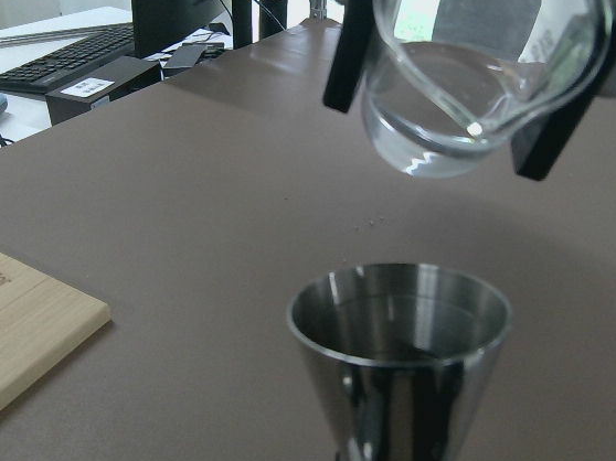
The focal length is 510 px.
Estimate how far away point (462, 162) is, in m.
0.128
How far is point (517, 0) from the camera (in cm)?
11.0
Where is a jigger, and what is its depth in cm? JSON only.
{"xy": [401, 340], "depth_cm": 13.4}
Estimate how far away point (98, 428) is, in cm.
34.0
